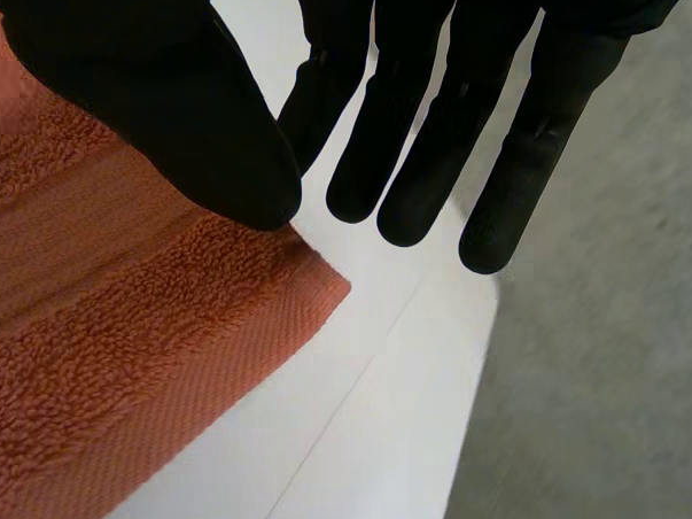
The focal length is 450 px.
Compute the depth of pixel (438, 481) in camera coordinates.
33.9 cm.
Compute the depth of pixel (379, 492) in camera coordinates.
28.6 cm.
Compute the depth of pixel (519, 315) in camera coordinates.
65.8 cm.
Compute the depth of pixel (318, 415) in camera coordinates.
27.0 cm.
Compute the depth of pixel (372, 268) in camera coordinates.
38.3 cm.
